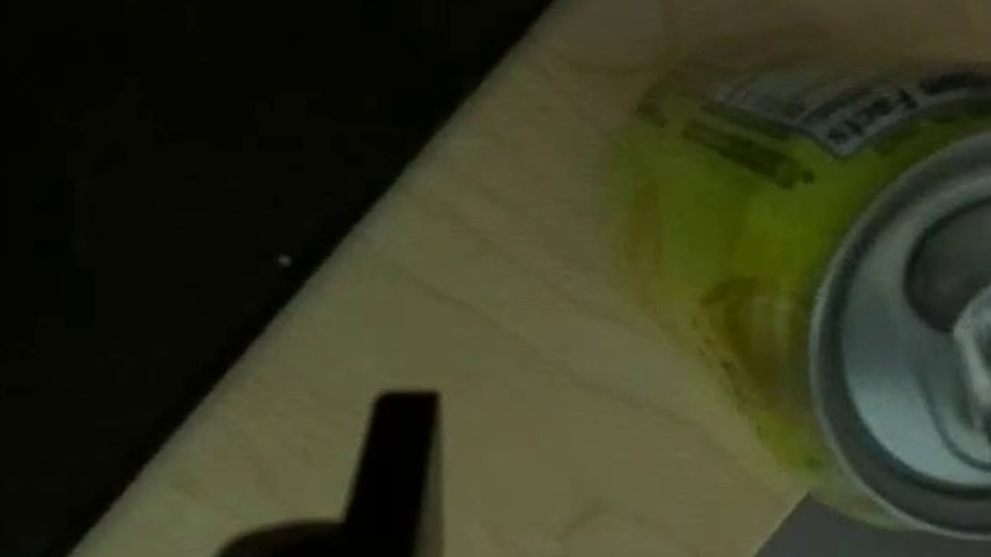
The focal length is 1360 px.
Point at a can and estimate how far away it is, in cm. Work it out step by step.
Location: (919, 249)
Opposite edges: (917, 67), (917, 526)
Apparent size = 526 - 67 = 459 px
Actual size ≈ 5.8 cm
Depth = focal length · actual size / apparent size = 1360 · 5.8 / 459 = 17.2 cm
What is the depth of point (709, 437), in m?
0.295
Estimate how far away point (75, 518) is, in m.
0.279
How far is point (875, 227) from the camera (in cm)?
16.0
